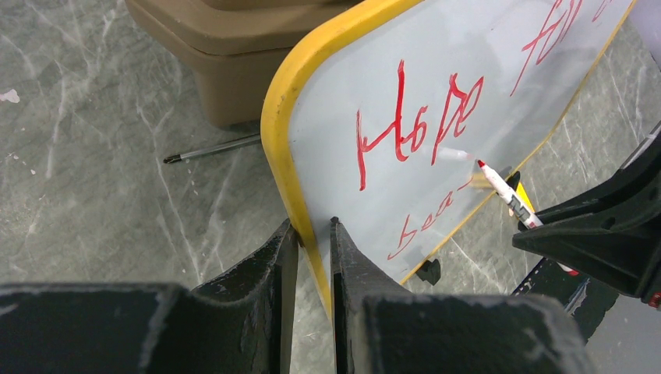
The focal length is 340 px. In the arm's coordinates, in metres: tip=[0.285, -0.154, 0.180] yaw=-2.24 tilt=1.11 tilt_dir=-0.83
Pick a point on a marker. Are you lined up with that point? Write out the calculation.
Marker: at (528, 218)
Spot straight below the gripper: (315, 228)
Error right in the picture: about 0.181 m
Error up in the picture: about 0.018 m
Picture right, in the arm's axes = (cos(yaw), sin(yaw)) = (cos(-2.24), sin(-2.24)) = (-0.620, -0.784)
Picture up, in the arm's axes = (-sin(yaw), cos(yaw)) = (0.784, -0.620)
Move = error right * picture right + error up * picture up = 0.181 * (-0.620, -0.784) + 0.018 * (0.784, -0.620) = (-0.098, -0.153) m
Goal = tip + move = (0.285, -0.154) + (-0.098, -0.153) = (0.187, -0.307) m
Distance to move = sqrt((-0.098)^2 + (-0.153)^2) = 0.182 m
Lined up (within 0.02 m)? 0.182 >= 0.02, so no
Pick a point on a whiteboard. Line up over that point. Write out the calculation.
Whiteboard: at (460, 77)
Spot straight below the gripper: (315, 228)
Error right in the picture: about 0.051 m
Error up in the picture: about 0.062 m
Picture right, in the arm's axes = (cos(yaw), sin(yaw)) = (cos(-2.24), sin(-2.24)) = (-0.620, -0.784)
Picture up, in the arm's axes = (-sin(yaw), cos(yaw)) = (0.784, -0.620)
Move = error right * picture right + error up * picture up = 0.051 * (-0.620, -0.784) + 0.062 * (0.784, -0.620) = (0.017, -0.078) m
Goal = tip + move = (0.285, -0.154) + (0.017, -0.078) = (0.302, -0.232) m
Distance to move = sqrt(0.017^2 + (-0.078)^2) = 0.080 m
Lined up before the move (within 0.02 m)? 0.080 >= 0.02, so no
